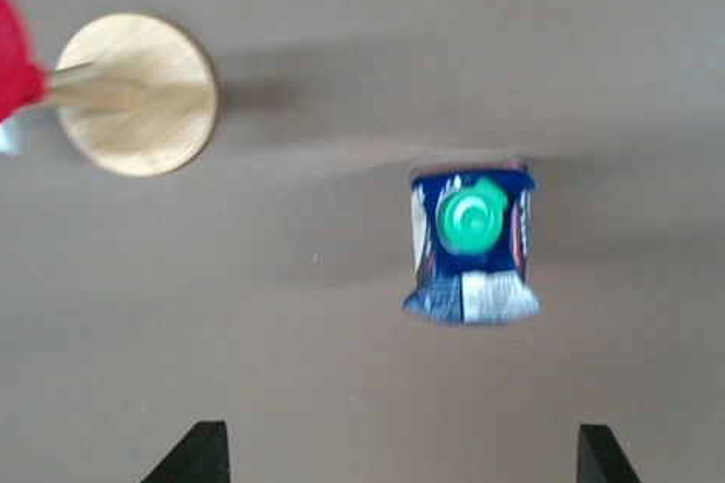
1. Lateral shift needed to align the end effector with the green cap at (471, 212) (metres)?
right by 0.025 metres
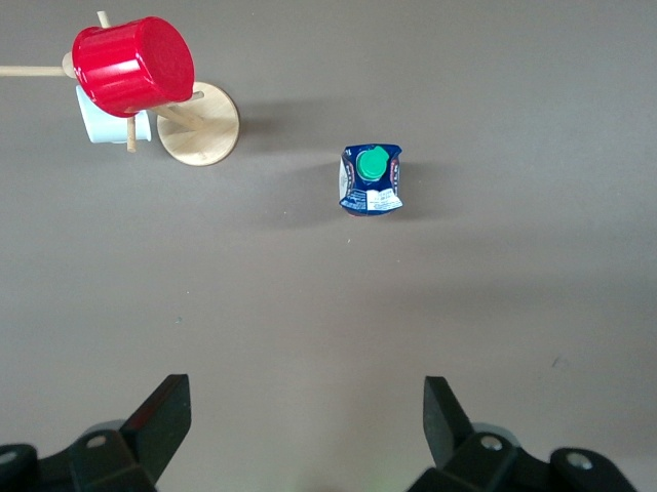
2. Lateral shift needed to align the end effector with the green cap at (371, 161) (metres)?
right by 0.051 metres
